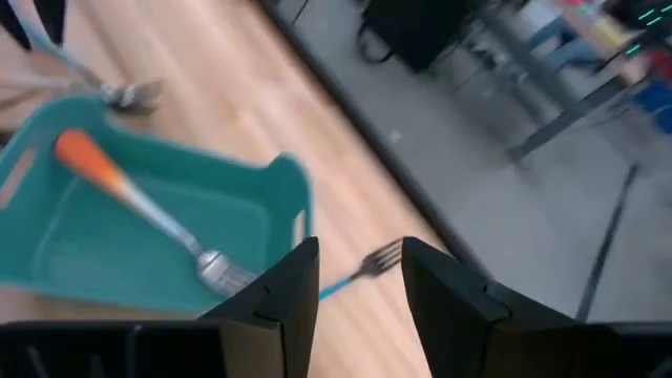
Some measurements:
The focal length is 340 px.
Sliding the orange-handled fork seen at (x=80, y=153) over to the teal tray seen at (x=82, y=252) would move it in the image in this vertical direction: down.
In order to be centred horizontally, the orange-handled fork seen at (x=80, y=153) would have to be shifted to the right.
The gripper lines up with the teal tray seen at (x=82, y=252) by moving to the left.
